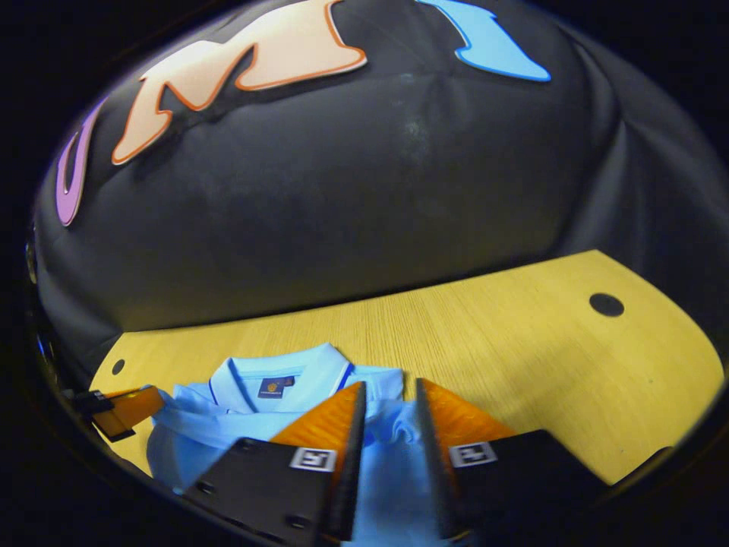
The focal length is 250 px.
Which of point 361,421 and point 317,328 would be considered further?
point 317,328

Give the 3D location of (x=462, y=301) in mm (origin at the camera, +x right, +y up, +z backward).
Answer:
(118, -39, -275)

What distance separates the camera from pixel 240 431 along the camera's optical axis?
0.489ft

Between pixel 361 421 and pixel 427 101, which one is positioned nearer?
pixel 361 421

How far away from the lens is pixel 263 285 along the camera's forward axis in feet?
0.98

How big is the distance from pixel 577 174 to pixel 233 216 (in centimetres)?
50.6

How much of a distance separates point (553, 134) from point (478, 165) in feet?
0.53

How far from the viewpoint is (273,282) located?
0.30 m

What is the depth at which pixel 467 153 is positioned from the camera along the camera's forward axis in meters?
0.23

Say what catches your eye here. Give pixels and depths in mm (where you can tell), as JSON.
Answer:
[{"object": "shirt", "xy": [206, 441]}, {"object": "table", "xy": [547, 342], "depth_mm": 180}]

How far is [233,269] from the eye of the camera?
281mm

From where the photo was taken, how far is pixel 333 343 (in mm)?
261

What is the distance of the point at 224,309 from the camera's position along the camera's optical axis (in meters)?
0.32

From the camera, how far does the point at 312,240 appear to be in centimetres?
27.3

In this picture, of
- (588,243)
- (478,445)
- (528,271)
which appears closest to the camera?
(478,445)

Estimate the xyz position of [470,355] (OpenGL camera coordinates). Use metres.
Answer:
(0.098, -0.087, -0.199)

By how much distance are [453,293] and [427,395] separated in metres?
0.20

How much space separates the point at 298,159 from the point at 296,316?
224 millimetres
